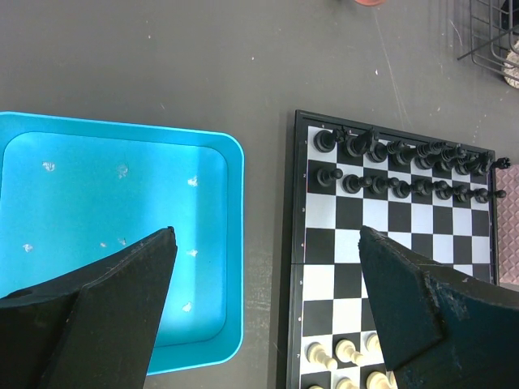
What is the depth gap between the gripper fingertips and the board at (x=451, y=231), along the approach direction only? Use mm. 142
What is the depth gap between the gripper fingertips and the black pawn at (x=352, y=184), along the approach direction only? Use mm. 147
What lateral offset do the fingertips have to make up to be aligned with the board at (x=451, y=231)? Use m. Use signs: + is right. 0.235
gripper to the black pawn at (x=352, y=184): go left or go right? right
